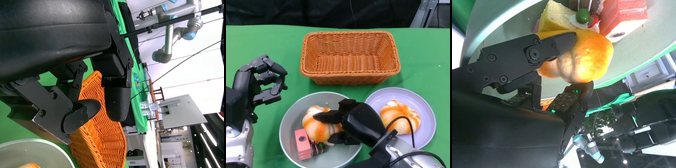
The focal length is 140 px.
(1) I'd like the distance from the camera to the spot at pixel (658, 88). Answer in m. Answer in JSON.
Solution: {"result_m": 1.774}
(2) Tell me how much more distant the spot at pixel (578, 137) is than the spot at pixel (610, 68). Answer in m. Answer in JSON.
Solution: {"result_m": 1.366}
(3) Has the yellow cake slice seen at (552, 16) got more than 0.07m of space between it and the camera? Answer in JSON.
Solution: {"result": true}
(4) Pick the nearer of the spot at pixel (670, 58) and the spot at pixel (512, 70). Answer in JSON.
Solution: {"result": "spot at pixel (512, 70)"}
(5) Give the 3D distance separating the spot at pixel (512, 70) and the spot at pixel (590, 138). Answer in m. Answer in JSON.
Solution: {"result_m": 1.228}
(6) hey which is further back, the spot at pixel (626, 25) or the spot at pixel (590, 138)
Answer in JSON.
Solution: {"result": "spot at pixel (590, 138)"}
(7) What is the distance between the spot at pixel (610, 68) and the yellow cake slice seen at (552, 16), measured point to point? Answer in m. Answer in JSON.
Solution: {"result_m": 0.119}
